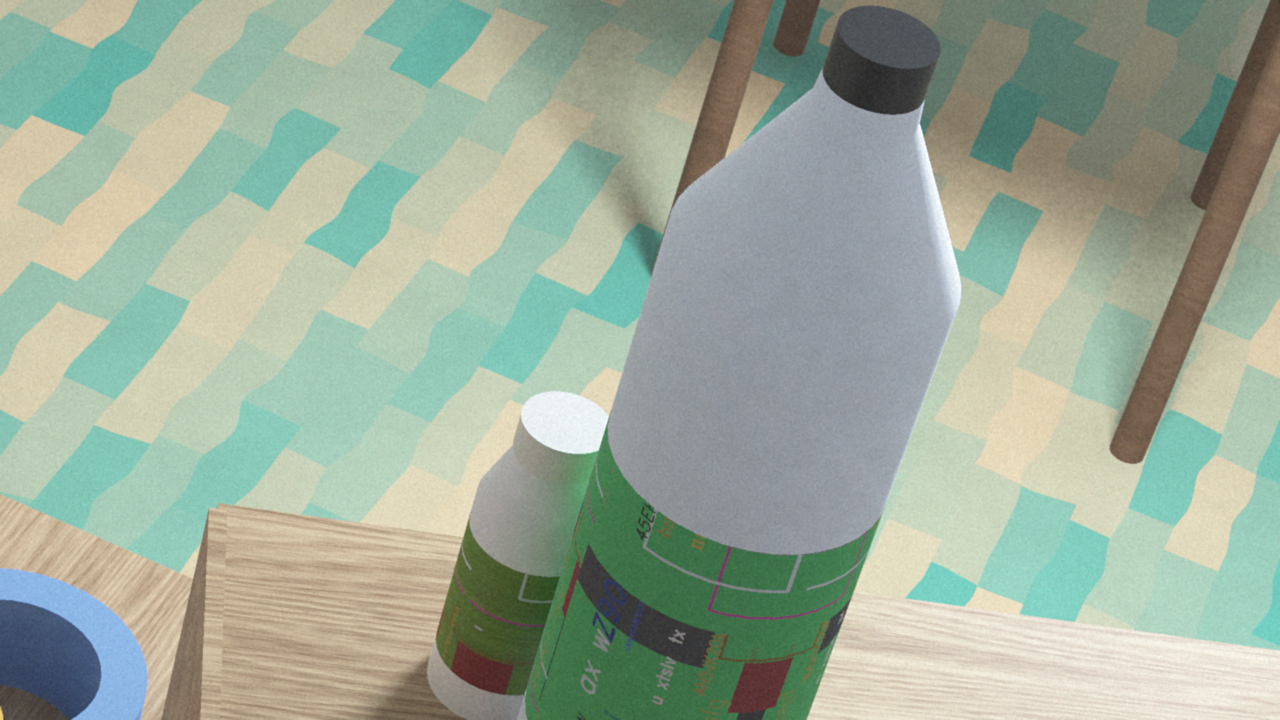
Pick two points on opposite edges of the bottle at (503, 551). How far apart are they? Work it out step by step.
Actual span ≈ 3.5 cm
Edges: (462, 539), (561, 569)
Span in pixels = sqrt((561 - 462)^2 + (569 - 539)^2) = 103 px
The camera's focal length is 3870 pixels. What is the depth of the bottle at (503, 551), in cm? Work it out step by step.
Distance from the camera = focal length * actual span / span in pixels = 3870 * 3.5 / 103 = 131.5 cm
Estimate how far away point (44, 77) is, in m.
3.03
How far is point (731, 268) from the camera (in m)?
1.09
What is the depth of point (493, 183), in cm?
306.5
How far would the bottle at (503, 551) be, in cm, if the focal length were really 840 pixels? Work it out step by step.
Distance from the camera = focal length * actual span / span in pixels = 840 * 3.5 / 103 = 28.5 cm
